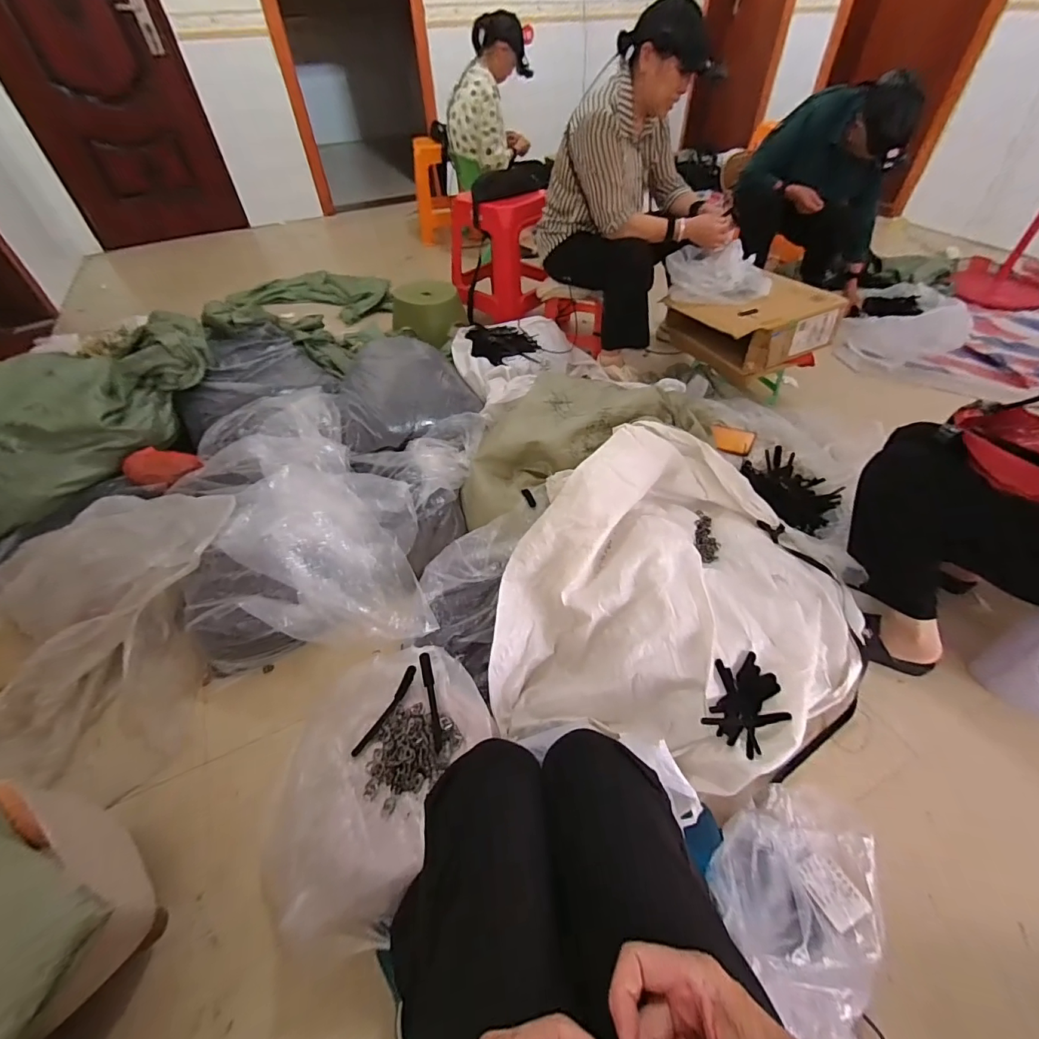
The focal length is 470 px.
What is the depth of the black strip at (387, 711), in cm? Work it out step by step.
Opposite edges: (416, 667), (355, 757)
Actual size ~ 17.2 cm
Size in the image = sqrt((416 - 355)**2 + (757 - 667)**2) = 109 px
Depth = focal length * actual size / size in the image = 470 * 17.2 / 109 = 74.2 cm
